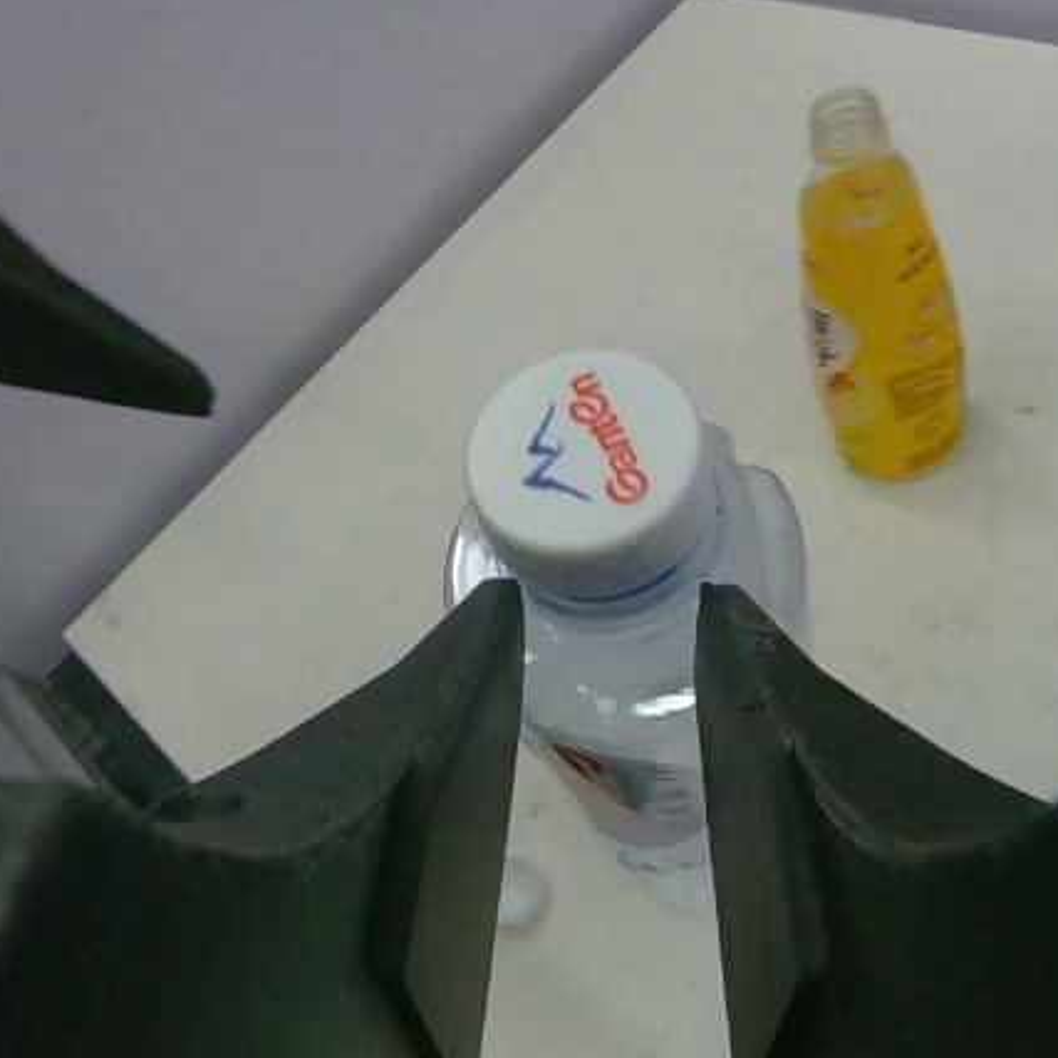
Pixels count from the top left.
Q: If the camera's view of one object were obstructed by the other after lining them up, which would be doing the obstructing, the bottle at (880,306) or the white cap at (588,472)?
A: the white cap
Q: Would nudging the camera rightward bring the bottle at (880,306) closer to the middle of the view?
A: yes
